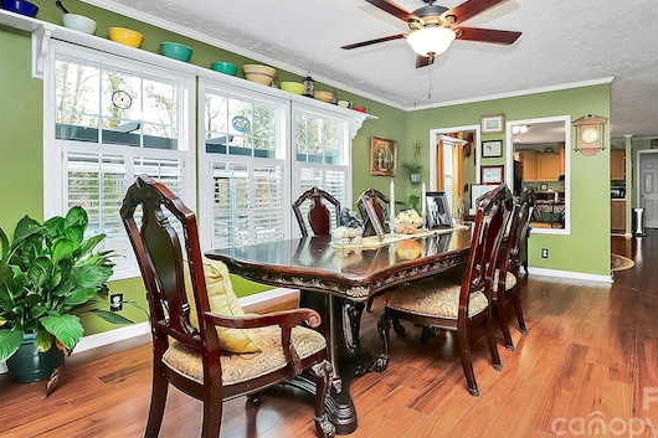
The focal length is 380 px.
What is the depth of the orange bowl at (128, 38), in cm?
270.3
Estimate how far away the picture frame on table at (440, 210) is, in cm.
328.1
